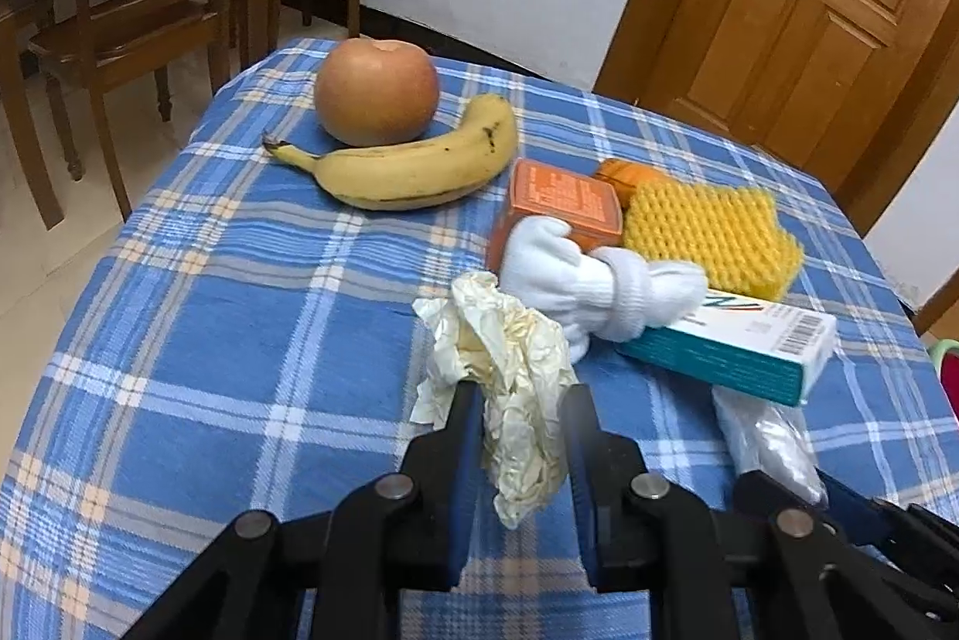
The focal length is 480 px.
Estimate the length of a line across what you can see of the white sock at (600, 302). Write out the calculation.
Real size: about 6.7 cm
Edge pixels: (501, 269), (668, 325)
Size in pixels = sqrt((668 - 501)^2 + (325 - 269)^2) = 176 px
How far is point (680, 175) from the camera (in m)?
0.350
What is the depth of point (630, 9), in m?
1.206
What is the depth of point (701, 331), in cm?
17.8
